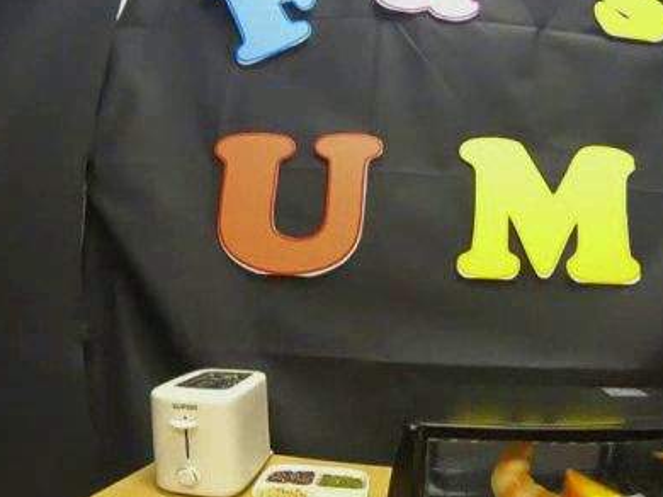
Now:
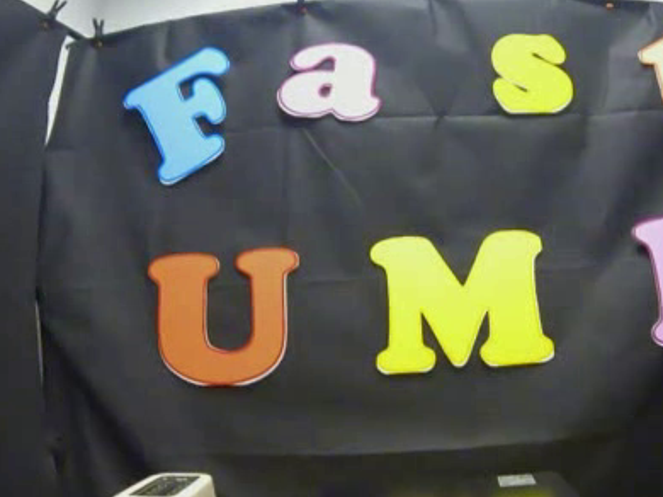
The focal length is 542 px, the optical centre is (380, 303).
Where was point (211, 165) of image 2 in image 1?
[295, 49]
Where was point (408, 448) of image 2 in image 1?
[481, 362]
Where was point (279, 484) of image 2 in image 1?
[336, 392]
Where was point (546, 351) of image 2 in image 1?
[632, 273]
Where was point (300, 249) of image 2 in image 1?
[385, 138]
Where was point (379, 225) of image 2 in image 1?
[472, 123]
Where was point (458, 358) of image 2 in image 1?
[542, 269]
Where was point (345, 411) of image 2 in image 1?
[417, 315]
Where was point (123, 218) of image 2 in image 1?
[192, 96]
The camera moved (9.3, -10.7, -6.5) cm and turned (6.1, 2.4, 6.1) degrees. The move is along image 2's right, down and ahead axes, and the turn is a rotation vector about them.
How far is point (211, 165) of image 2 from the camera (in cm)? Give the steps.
Same point in image 1: (295, 49)
Lens distortion: too large to triangulate
Depth ≈ 103.5 cm
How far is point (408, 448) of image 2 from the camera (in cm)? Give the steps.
Same point in image 1: (481, 362)
Lens distortion: too large to triangulate
Depth ≈ 91.7 cm
